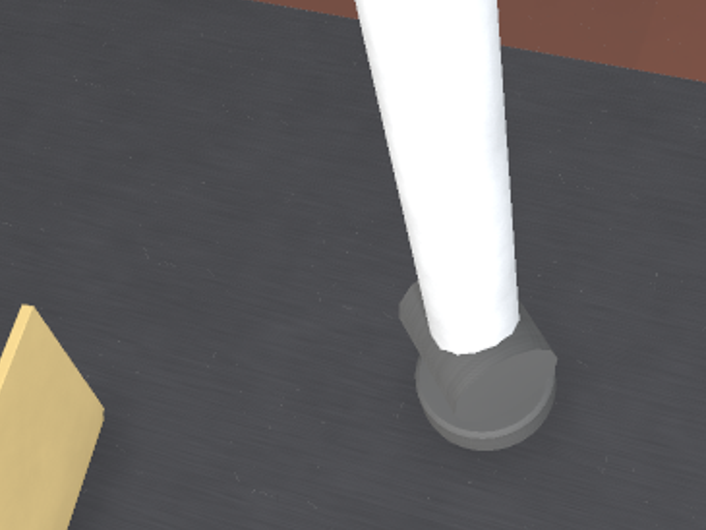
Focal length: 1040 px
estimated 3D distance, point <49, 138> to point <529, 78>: 19.3 inches
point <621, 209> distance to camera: 36.6 inches
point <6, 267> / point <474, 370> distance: 20.1 inches
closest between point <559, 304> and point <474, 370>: Point <474, 370>
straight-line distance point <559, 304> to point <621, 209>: 4.5 inches
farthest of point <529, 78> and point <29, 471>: Point <529, 78>
